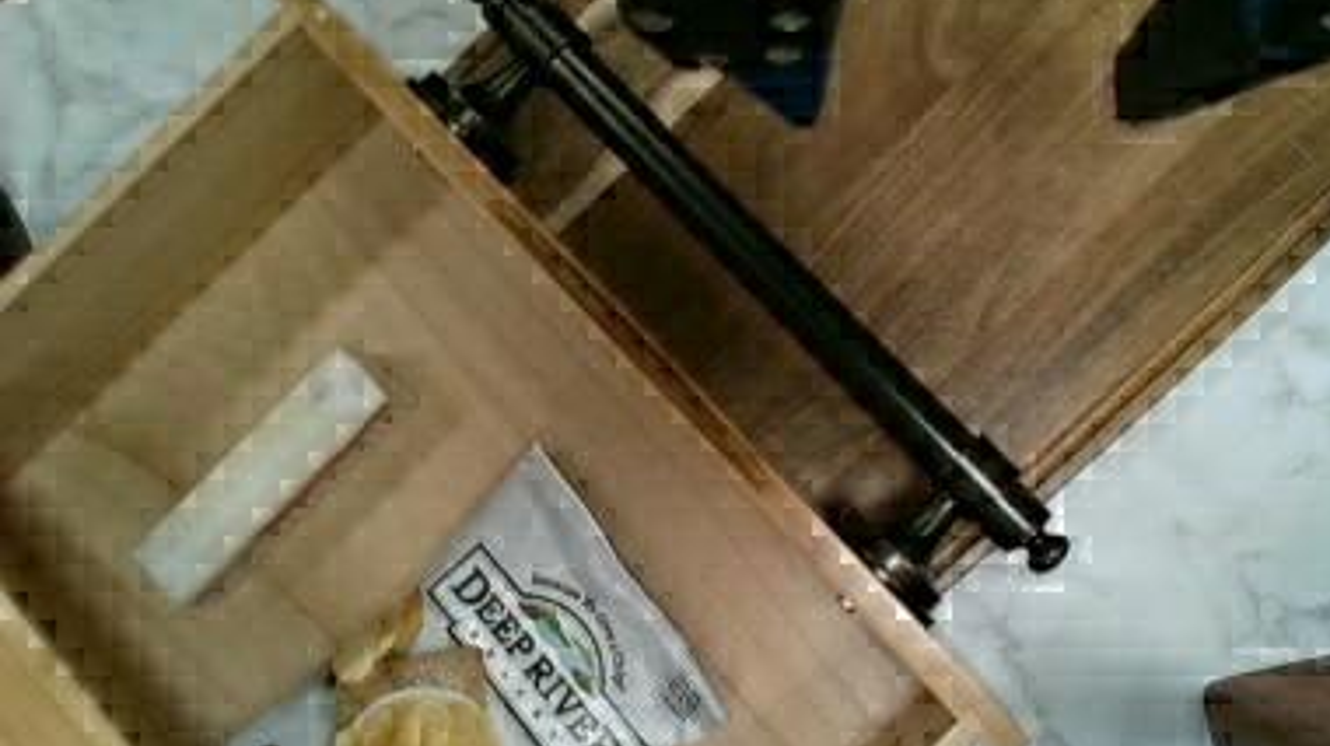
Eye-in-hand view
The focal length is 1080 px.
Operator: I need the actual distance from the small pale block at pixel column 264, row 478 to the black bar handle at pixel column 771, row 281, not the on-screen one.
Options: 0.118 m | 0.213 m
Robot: 0.213 m
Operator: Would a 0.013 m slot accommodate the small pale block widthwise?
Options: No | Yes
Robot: No
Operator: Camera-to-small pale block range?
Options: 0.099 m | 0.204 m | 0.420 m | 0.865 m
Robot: 0.420 m
